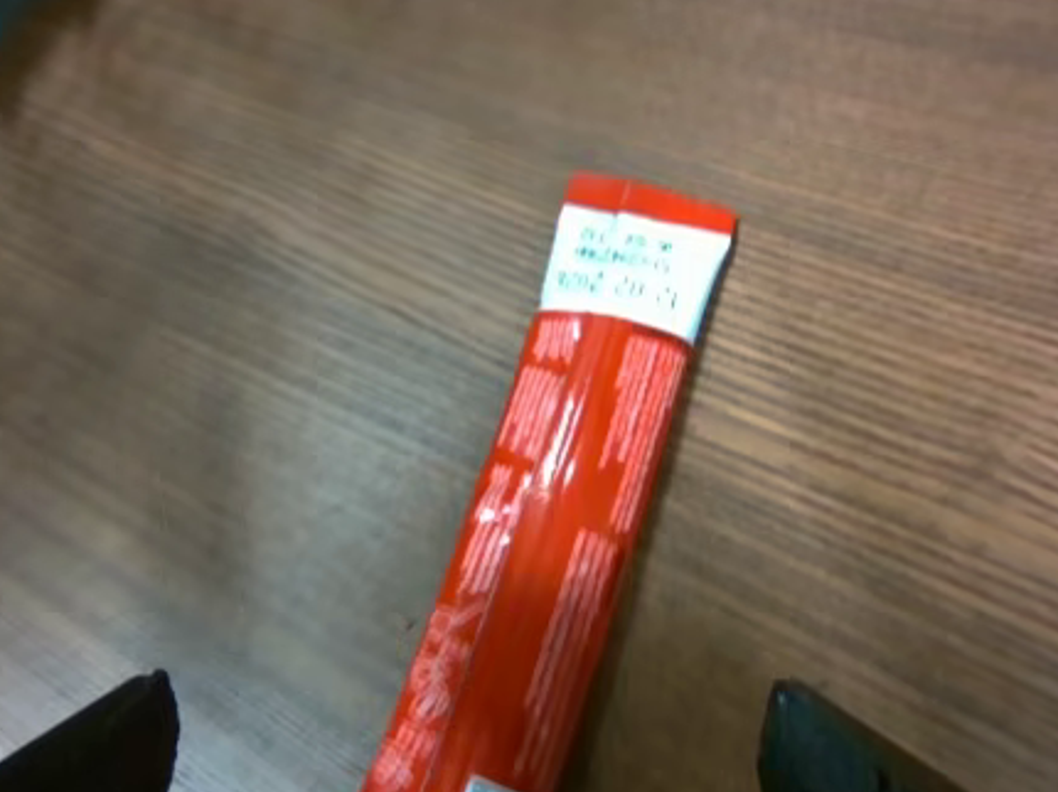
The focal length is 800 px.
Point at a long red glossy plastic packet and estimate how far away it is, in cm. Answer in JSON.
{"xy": [461, 783], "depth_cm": 12.3}
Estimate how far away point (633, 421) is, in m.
0.142
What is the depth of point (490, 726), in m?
0.125
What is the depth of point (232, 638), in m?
0.156
